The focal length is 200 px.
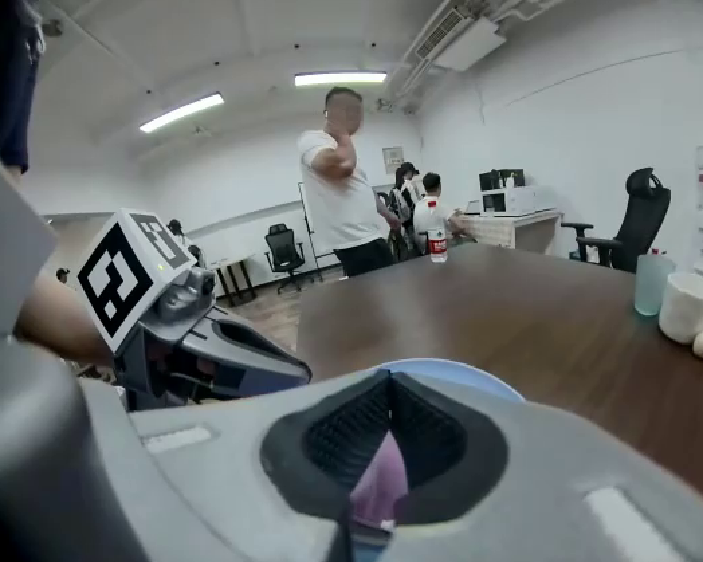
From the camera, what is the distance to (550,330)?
237 mm

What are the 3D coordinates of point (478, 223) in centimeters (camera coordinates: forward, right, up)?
(174.4, 126.7, 58.5)

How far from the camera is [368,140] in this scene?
3755 mm

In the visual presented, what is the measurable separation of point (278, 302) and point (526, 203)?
3465 mm

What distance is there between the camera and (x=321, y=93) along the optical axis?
115.35 inches

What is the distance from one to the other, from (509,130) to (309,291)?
3265 millimetres

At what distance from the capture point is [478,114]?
2203 millimetres

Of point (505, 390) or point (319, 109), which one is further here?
point (319, 109)

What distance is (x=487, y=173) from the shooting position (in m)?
1.925

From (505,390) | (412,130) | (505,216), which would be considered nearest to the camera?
(505,390)

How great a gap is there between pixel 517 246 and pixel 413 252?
1107mm

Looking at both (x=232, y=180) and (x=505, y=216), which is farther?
(x=232, y=180)

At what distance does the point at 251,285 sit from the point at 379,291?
3.764 meters

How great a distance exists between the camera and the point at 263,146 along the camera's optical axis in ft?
11.335

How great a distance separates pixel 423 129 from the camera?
3643 millimetres

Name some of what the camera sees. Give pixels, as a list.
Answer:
- cloth (383,483)

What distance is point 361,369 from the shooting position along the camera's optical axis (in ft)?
1.036

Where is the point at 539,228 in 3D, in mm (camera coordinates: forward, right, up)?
(1544, 1969, 548)
